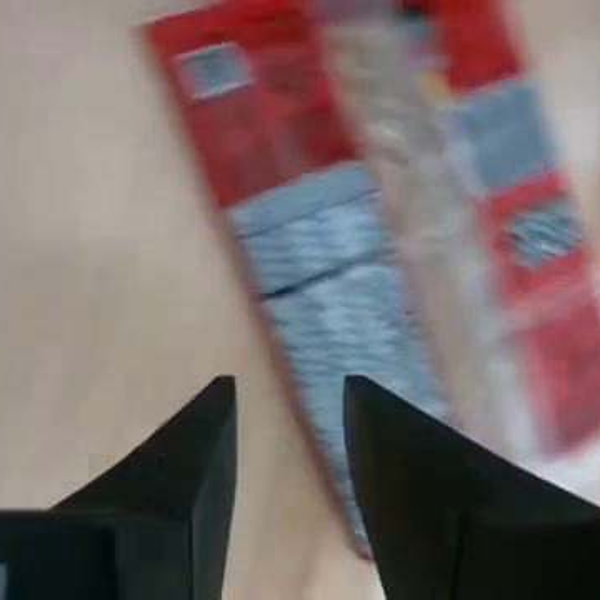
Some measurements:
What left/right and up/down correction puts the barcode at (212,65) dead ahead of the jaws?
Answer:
left 0.019m; up 0.065m
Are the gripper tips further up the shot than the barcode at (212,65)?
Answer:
no
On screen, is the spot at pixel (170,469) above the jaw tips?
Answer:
no
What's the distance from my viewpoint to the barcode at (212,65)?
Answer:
0.140m
